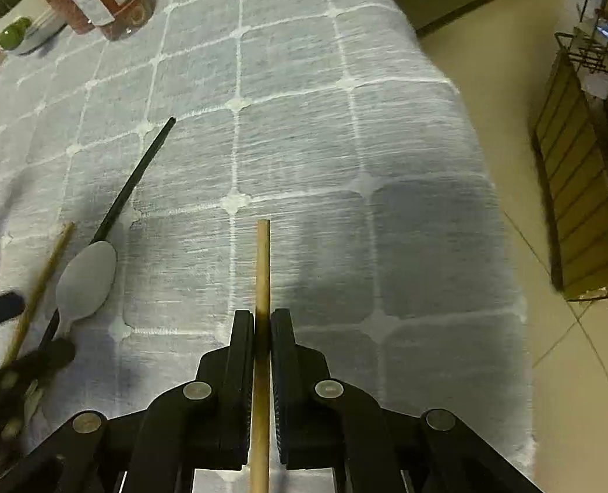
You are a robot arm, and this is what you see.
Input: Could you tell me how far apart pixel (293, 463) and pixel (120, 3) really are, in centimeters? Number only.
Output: 34.4
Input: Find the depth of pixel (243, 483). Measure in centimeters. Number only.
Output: 14.4
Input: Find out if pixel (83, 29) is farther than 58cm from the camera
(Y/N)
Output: N
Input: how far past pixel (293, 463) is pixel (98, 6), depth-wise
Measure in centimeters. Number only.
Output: 14.9
